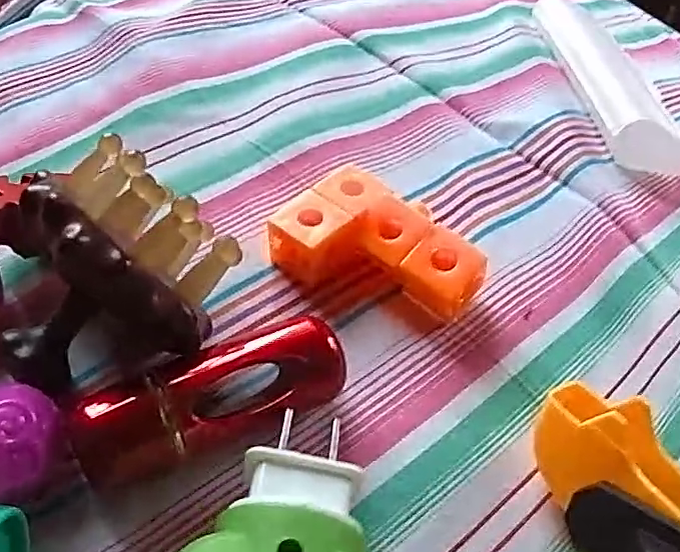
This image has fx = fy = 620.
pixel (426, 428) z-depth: 17 cm.
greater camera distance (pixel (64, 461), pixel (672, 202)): Pixel (672, 202).
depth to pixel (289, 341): 15 cm.
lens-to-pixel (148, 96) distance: 26 cm.
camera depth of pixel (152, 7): 31 cm.
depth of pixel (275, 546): 11 cm.
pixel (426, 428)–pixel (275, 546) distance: 7 cm.
